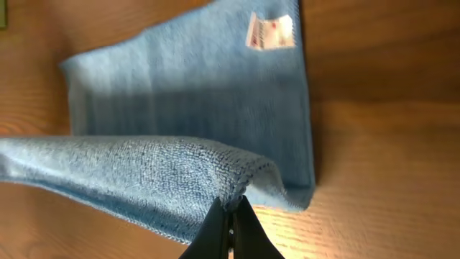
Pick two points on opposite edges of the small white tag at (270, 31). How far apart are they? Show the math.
Physical size ≈ 3.3 cm
Endpoints: (248, 31), (293, 31)
Apparent size = 293 − 248 = 45 px
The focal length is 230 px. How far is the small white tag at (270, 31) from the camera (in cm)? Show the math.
Distance = focal length × physical size / apparent size = 230 × 3.3 / 45 = 16.9 cm
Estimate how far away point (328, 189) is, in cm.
15.2
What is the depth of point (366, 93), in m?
0.14
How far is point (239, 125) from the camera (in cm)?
18.0
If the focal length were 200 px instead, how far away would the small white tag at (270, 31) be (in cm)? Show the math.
Distance = focal length × physical size / apparent size = 200 × 3.3 / 45 = 14.7 cm
